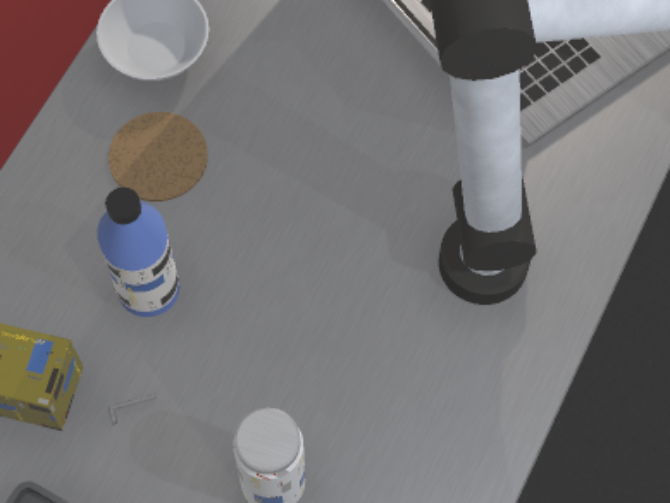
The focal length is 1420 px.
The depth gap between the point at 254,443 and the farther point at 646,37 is 32 cm.
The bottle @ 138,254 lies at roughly 127 cm from the camera.
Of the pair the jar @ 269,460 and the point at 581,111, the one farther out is the point at 581,111.
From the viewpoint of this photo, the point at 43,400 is 128 cm away.
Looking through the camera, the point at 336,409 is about 136 cm away.
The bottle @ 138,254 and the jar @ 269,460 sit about 23 cm from each other.
